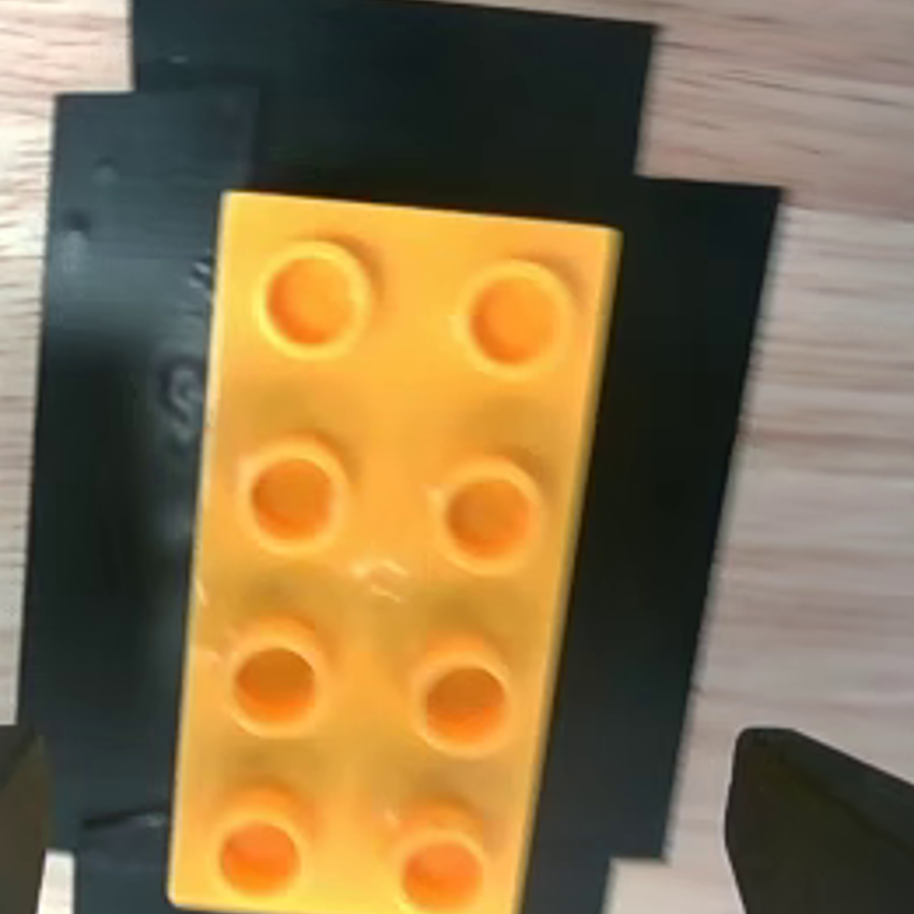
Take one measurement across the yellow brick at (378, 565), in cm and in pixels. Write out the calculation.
Real span ≈ 3.3 cm
Opposite edges: (196, 549), (566, 583)
Span in the image = √((566 − 196)² + (583 − 549)²) = 372 px
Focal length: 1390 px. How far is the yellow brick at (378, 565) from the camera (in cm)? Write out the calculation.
Depth = focal length × real span / span in the image = 1390 × 3.3 / 372 = 12.3 cm
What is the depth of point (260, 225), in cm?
11.7
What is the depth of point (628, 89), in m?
0.132
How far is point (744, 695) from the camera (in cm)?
14.8
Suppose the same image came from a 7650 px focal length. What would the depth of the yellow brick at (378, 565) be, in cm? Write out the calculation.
Depth = focal length × real span / span in the image = 7650 × 3.3 / 372 = 67.9 cm
